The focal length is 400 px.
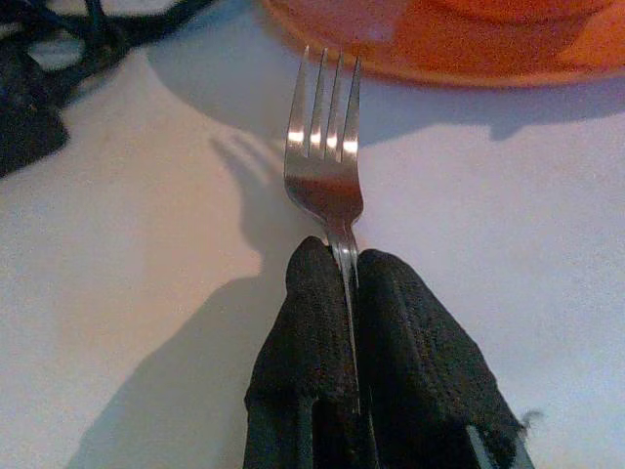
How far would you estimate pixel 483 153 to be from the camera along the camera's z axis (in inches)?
5.54

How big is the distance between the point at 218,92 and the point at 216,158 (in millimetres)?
48

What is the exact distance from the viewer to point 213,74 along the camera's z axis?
7.91 inches

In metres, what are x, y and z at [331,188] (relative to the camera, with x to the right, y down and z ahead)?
(0.005, -0.015, 0.124)

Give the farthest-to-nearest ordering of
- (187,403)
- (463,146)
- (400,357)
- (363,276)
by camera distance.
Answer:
1. (463,146)
2. (187,403)
3. (363,276)
4. (400,357)

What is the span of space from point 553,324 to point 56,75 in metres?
0.239

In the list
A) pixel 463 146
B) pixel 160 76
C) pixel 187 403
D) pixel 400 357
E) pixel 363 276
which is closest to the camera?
pixel 400 357

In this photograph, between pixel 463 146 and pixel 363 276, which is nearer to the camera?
pixel 363 276

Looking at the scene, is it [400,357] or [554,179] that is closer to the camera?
[400,357]

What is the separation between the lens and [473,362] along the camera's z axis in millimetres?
62

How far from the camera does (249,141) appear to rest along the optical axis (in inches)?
6.50

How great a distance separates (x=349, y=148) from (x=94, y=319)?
100mm

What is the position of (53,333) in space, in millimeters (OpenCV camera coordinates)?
(-85, 32, 127)

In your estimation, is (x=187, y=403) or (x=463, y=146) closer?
(x=187, y=403)

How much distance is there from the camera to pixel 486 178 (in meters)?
0.135

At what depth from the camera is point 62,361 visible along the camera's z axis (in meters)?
0.121

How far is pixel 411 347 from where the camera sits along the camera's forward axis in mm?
63

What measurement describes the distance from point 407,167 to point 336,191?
3.3 centimetres

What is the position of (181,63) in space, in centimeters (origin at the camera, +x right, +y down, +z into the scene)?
(-7.3, -9.4, 21.3)

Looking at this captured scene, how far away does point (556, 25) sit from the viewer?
16.6 cm

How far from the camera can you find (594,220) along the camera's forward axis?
0.120 m

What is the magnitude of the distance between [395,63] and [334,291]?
4.56 inches

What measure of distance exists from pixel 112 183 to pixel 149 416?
0.101 metres
